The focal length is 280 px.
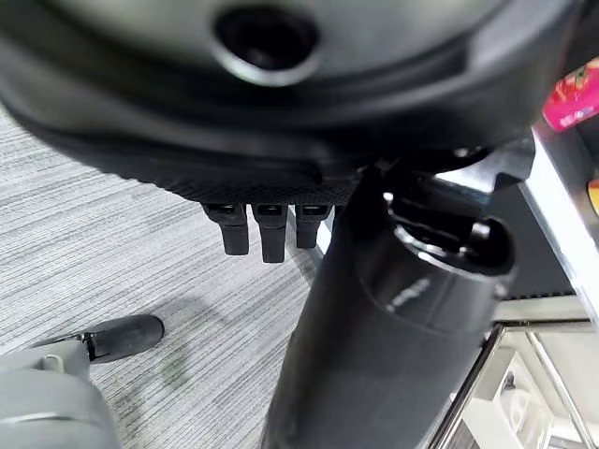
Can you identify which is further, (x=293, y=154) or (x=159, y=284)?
(x=159, y=284)

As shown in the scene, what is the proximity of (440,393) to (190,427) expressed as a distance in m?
0.689

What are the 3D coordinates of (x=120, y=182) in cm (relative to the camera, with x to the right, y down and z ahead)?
(-41.9, -11.7, 61.8)

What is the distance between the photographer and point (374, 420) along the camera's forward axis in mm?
85

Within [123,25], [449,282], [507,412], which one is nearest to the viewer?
[123,25]

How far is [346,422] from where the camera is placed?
0.289 feet

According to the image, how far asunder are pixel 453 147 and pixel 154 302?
0.672 metres

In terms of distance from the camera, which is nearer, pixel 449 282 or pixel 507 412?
pixel 449 282

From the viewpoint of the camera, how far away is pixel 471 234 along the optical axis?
69mm

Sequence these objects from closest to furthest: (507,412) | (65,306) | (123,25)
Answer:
(123,25), (65,306), (507,412)

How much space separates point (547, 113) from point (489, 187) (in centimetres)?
46.2

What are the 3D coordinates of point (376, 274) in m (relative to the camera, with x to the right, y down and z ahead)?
(0.016, 0.009, 0.071)

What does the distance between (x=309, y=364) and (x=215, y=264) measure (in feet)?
2.061

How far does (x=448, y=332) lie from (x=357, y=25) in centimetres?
6.7

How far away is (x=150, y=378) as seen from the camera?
577 mm

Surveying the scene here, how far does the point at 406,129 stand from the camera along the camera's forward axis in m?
0.056

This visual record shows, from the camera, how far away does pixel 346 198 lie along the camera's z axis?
0.089m

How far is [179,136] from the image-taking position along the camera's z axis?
0.057 meters

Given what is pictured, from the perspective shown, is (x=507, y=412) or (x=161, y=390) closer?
(x=161, y=390)

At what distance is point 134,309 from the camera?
0.585 meters

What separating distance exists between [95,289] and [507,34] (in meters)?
0.707

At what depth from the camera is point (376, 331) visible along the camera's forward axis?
76mm

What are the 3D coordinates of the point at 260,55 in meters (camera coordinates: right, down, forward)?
(-0.009, -0.031, 0.049)
